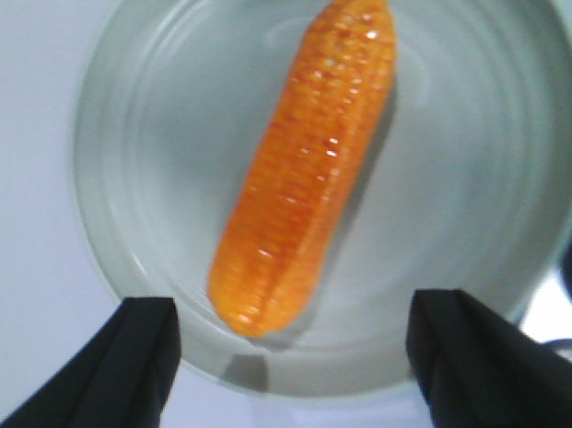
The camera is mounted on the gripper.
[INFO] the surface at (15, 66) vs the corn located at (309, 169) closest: the corn located at (309, 169)
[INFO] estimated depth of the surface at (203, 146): 0.203 metres
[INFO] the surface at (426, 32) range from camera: 0.175 metres
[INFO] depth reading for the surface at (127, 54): 0.196 metres
